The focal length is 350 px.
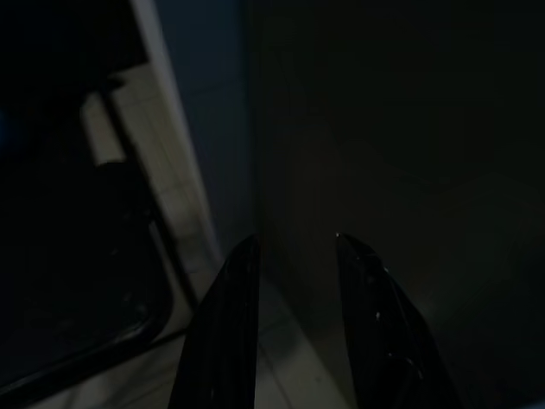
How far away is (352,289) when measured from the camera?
0.09 meters

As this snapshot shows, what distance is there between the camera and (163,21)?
0.36 meters

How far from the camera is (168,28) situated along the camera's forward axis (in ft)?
1.20

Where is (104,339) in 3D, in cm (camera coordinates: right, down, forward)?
(-18.9, 15.2, 38.5)

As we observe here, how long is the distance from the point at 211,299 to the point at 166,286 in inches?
15.26

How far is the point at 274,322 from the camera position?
834 mm

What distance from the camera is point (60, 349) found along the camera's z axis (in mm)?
375

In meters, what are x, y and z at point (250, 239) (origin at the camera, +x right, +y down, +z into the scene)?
(-0.007, 0.011, 0.111)

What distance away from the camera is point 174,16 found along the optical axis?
361 mm

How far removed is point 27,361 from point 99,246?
15.3 cm

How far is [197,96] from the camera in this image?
1.455 feet

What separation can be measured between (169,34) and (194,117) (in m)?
0.12

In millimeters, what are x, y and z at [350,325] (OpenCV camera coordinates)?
(21, 32, 91)

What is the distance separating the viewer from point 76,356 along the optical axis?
372 mm

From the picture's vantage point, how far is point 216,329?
2.81 inches
